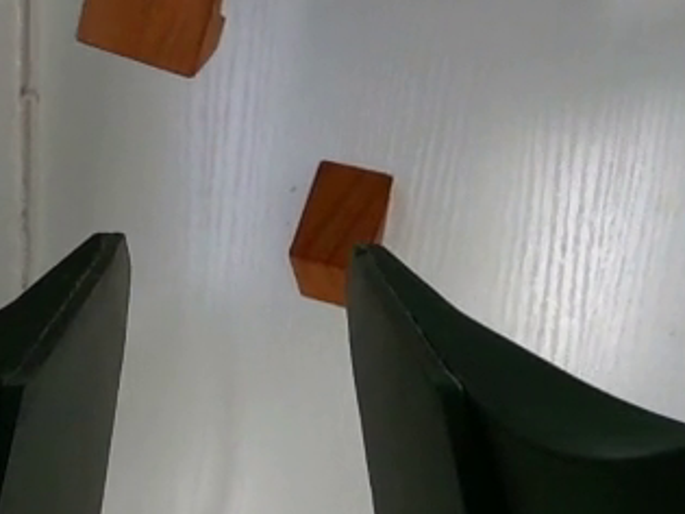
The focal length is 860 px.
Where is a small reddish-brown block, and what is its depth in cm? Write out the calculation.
Location: (349, 201)
Edge pixels: (317, 299), (361, 169)
Span in pixels = sqrt((361 - 317)^2 + (299 - 169)^2) = 137 px
Physical span: about 5.4 cm
Distance from the camera = focal length * physical span / span in pixels = 860 * 5.4 / 137 = 33.9 cm
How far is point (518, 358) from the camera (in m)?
0.091
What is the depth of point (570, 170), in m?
0.300
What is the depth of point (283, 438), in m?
0.368
